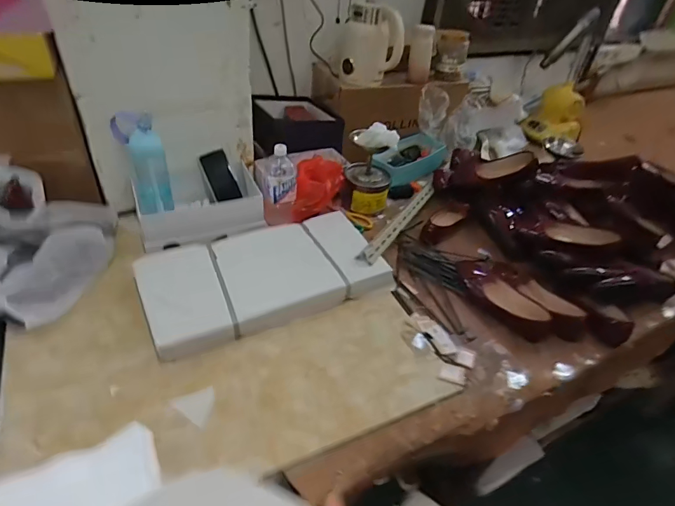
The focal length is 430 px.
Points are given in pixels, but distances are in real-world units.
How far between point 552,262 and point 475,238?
21.1 centimetres

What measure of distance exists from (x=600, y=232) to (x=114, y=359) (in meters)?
1.163

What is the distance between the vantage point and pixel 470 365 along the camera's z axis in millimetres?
936

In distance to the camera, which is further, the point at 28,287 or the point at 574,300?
the point at 574,300

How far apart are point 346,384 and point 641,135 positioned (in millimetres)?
1623

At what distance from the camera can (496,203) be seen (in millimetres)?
1289

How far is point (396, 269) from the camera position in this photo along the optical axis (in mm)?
1142

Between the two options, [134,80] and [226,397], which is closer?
[226,397]

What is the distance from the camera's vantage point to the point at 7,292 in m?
0.826

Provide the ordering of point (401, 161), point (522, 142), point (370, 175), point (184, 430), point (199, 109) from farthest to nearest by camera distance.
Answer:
point (522, 142) > point (401, 161) > point (370, 175) > point (199, 109) > point (184, 430)

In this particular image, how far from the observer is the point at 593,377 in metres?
1.032

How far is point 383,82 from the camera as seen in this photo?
139.3 centimetres

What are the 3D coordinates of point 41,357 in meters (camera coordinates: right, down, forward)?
(-0.556, 0.196, 0.803)

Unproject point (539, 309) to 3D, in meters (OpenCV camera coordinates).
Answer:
(0.480, 0.135, 1.015)

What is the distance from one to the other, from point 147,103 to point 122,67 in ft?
0.302

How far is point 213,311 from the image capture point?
92.4 cm

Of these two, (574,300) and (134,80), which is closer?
(134,80)

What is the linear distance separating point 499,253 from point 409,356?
20.04 inches

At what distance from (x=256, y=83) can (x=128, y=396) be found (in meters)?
1.066

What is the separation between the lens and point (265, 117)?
1.336 m

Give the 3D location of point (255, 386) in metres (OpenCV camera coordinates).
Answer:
(-0.158, 0.256, 0.820)

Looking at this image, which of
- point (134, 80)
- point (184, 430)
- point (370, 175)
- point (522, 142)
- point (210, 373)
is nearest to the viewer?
point (184, 430)

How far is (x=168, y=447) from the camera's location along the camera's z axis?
2.386 feet
